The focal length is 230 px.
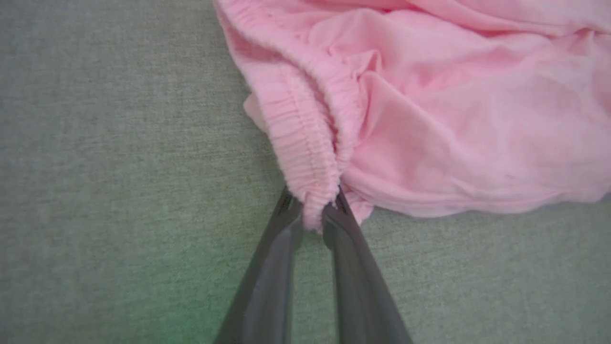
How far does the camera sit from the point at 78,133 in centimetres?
9.5

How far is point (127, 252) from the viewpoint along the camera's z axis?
8.9cm

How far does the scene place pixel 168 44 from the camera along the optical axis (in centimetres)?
10.9

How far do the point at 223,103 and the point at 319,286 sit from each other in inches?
3.51

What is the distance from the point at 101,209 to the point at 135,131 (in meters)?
0.034

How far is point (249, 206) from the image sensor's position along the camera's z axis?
98mm

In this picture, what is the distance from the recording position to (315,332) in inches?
3.65

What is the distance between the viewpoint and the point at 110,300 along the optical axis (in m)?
0.085

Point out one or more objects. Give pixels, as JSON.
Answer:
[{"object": "waistband", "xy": [305, 144]}]

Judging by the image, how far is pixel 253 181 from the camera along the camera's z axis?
101 mm

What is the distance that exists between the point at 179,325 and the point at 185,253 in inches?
1.06

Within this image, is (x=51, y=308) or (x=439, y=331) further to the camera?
(x=439, y=331)

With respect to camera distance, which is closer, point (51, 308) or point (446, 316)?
point (51, 308)

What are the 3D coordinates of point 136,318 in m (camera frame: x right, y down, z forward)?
(-0.063, 0.060, 0.085)

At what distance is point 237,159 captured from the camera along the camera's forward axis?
10.1 centimetres

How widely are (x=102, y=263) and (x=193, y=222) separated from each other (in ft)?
0.120

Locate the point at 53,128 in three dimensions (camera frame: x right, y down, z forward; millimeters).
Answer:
(-105, -14, 94)
